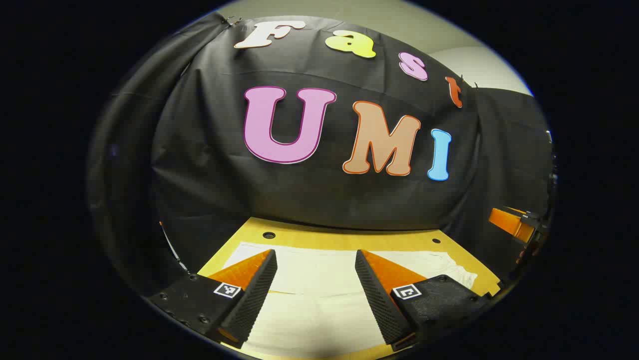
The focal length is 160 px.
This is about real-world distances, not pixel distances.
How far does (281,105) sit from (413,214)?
82.1cm

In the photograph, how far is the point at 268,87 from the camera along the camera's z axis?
48.5 centimetres

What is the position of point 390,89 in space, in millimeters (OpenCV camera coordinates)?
(297, -443, 511)

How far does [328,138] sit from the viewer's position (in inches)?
22.25

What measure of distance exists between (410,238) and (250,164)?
0.832 meters

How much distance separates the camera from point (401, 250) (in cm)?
56.1

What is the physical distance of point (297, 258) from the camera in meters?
0.477

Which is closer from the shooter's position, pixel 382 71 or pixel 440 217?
pixel 382 71

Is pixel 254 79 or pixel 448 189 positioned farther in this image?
pixel 448 189

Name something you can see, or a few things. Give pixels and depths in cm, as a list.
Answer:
- pale cream cloth trousers [319, 280]: 39.1 cm
- yellow wooden table [349, 239]: 63.2 cm

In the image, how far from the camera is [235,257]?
420 millimetres

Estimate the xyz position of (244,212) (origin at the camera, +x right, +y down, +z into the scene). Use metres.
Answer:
(-0.357, 0.163, 0.699)

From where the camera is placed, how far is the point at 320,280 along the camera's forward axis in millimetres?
388

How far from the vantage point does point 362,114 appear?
21.20 inches

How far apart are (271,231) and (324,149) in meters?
0.435

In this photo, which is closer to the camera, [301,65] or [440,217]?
[301,65]

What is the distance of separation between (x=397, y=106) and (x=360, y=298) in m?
0.777

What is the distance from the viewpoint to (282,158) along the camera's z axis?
1.902 ft
